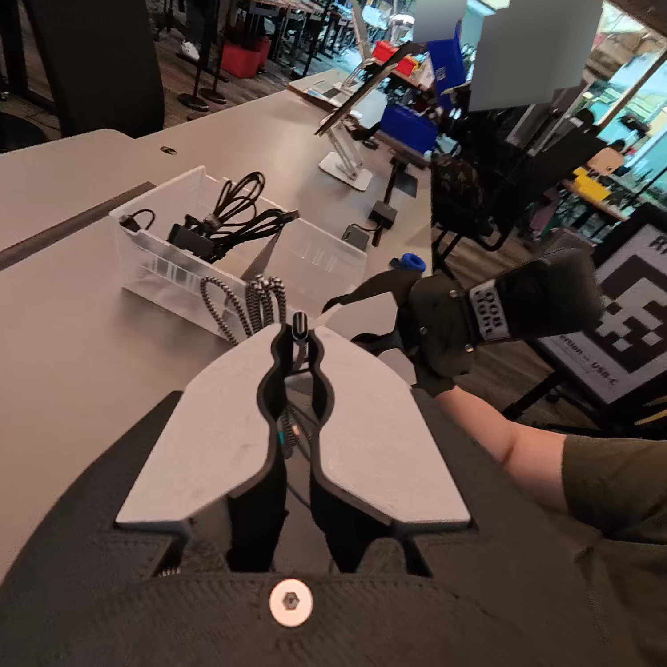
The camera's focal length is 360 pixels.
Input: How far away does the spot at pixel x=63, y=186 sit from the point where this was shot? No need to be exact.
Output: 0.5 metres
Input: Where along the depth axis is the spot at pixel x=277, y=24, counting from the camera? No need to be exact.
Output: 4.7 metres
Input: What's the range from the camera to the spot at pixel x=635, y=3? No need to be exact.
Output: 4.8 metres
Input: In this picture, how far from the camera is the spot at pixel x=647, y=154? No need to be exact.
Output: 5.4 metres
Input: Which of the spot at pixel x=269, y=75 or the spot at pixel x=220, y=504 is the shorter distance from the camera?
Output: The spot at pixel x=220, y=504
